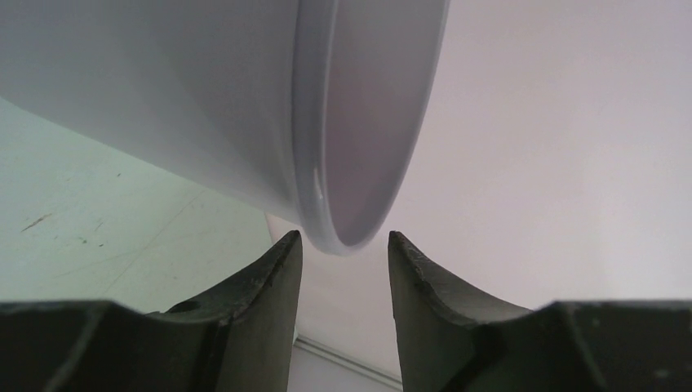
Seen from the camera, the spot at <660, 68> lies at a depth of 29 cm.
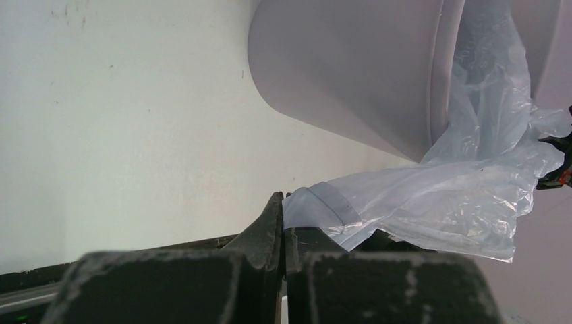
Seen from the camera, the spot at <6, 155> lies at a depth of 26 cm.
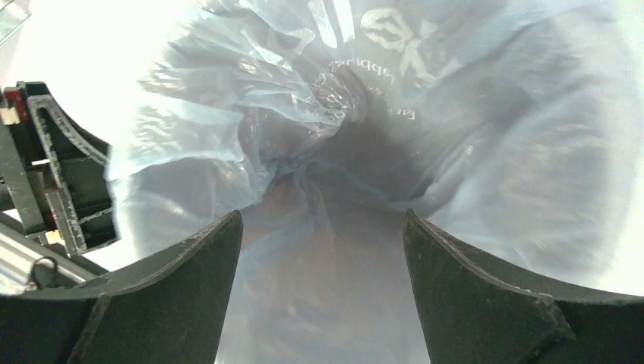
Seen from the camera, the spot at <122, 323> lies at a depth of 6 cm.
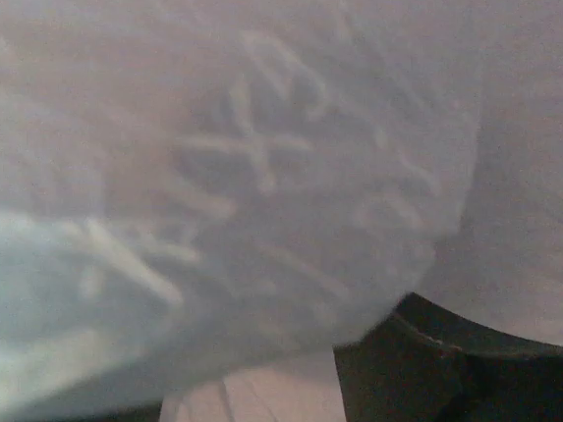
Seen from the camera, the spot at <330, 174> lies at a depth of 14 cm.
